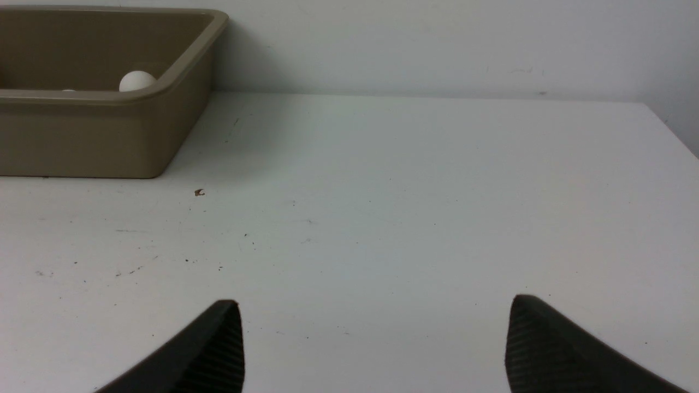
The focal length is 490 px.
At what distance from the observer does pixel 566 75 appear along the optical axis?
22.13 inches

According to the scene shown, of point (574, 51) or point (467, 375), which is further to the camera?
point (574, 51)

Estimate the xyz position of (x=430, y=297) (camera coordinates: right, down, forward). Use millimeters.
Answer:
(45, 59, 319)

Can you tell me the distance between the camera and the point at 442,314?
30.7 cm

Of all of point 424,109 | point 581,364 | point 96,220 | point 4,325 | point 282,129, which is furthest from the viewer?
point 424,109

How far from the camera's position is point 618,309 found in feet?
1.024

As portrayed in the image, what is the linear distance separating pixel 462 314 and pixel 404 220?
0.100m

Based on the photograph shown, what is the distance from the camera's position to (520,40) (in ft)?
1.775

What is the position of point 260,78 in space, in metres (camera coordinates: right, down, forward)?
(-0.116, -0.148, 0.579)

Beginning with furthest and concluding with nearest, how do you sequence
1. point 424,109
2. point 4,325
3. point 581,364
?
point 424,109, point 4,325, point 581,364

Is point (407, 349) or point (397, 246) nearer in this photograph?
point (407, 349)

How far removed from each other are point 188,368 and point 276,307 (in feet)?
0.758

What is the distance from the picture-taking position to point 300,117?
53.1cm

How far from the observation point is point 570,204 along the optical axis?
404 millimetres

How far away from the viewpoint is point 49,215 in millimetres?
388

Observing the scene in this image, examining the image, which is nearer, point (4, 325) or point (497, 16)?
point (4, 325)

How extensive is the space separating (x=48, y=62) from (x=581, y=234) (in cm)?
56.8

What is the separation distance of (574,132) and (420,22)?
0.650 feet

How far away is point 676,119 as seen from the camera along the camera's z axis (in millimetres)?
590

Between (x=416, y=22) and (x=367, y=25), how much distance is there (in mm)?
52

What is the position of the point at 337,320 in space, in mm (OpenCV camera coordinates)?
(-14, 71, 303)

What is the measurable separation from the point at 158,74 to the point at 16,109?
0.201 meters

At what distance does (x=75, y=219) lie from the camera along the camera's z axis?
38.3 cm
